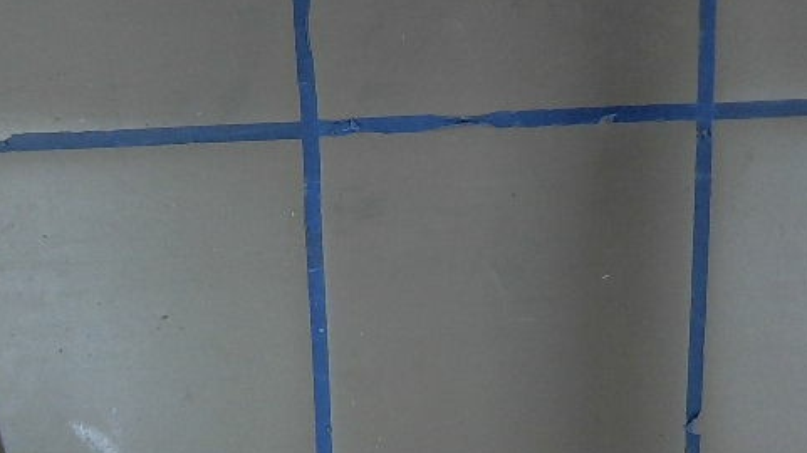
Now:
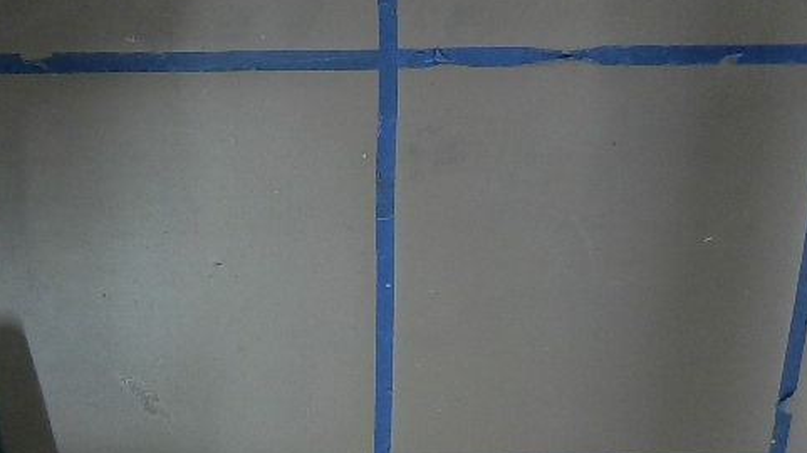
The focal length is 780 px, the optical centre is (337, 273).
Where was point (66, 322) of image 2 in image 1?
[25, 378]
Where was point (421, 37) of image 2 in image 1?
[338, 110]
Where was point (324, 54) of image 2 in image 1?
[253, 126]
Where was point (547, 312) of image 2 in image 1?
[467, 350]
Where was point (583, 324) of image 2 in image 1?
[500, 359]
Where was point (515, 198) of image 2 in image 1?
[430, 247]
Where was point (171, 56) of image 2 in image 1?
[118, 132]
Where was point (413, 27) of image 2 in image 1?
[330, 101]
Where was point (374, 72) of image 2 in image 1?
[298, 141]
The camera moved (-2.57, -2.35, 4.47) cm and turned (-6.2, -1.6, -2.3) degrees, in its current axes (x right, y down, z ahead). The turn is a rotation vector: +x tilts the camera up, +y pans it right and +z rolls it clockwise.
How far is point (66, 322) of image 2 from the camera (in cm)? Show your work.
Same point in image 1: (25, 378)
Lens distortion: small
With the camera's turn undone = (25, 378) rotated by (6.2, 1.6, 2.3) degrees = (50, 280)
Parallax in y = 280 − 322 = -42 px
Pixels from centre = 280 − 273 = 7 px
Depth = (focal length × move down − pixels from centre × move ahead) / parallax = (780 × (-2.35) − 7 × 4.47) / (-42) = (-1833 − 31.29) / (-42) = -1864.29 / (-42) = 44.4 cm
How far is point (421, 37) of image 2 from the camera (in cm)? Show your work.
Same point in image 1: (338, 110)
Lens distortion: small
With the camera's turn undone = (338, 110) rotated by (6.2, 1.6, 2.3) degrees = (369, 20)
Parallax in x = 369 − 421 = -52 px
Pixels from centre = 369 − 337 = 32 px
Depth = (focal length × move right − pixels from centre × move ahead) / parallax = (780 × (-2.57) − 32 × 4.47) / (-52) = (-2004.6 − 143.04) / (-52) = -2147.64 / (-52) = 41.3 cm
